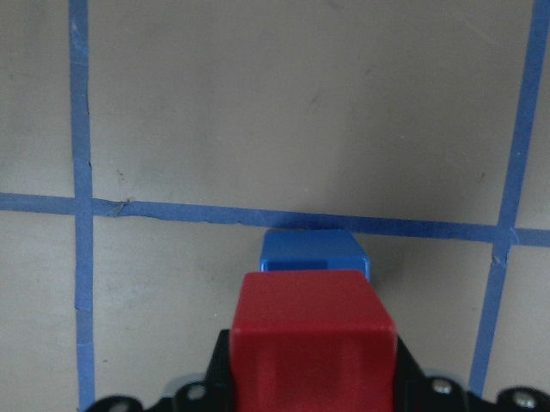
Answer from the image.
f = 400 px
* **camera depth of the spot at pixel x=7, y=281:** 0.231 m.
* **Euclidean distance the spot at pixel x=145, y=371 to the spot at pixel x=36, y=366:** 0.067 m.
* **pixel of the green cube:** No green cube visible.
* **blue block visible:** Yes.
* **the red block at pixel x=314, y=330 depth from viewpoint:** 0.119 m.
